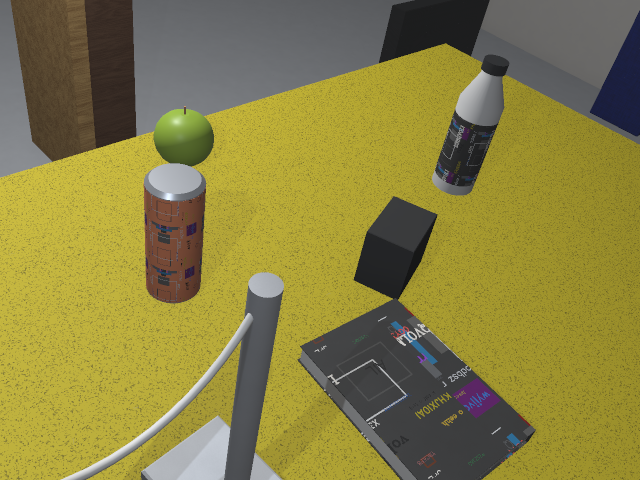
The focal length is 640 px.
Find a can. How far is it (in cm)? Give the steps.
Position in the image: (174, 231)
Edges: (145, 233), (203, 233)
Span in the image = 203 - 145 = 58 px
Actual span ≈ 5.1 cm
Distance = focal length * actual span / span in the image = 640 * 5.1 / 58 = 56.3 cm
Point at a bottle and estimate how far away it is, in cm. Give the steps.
Position in the image: (471, 129)
Edges: (450, 193), (497, 56)
Span in the image = sqrt((497 - 450)^2 + (193 - 56)^2) = 145 px
Actual span ≈ 18.1 cm
Distance = focal length * actual span / span in the image = 640 * 18.1 / 145 = 79.9 cm
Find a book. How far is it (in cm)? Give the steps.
Position in the image: (414, 397)
Edges: (334, 329), (488, 473)
Span in the image = sqrt((488 - 334)^2 + (473 - 329)^2) = 211 px
Actual span ≈ 18.3 cm
Distance = focal length * actual span / span in the image = 640 * 18.3 / 211 = 55.5 cm
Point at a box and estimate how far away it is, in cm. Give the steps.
Position in the image: (394, 247)
Edges: (375, 290), (411, 204)
Span in the image = sqrt((411 - 375)^2 + (290 - 204)^2) = 93 px
Actual span ≈ 10.0 cm
Distance = focal length * actual span / span in the image = 640 * 10.0 / 93 = 68.8 cm
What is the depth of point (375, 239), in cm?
64.1
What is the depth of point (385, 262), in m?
0.651
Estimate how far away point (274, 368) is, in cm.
58.1
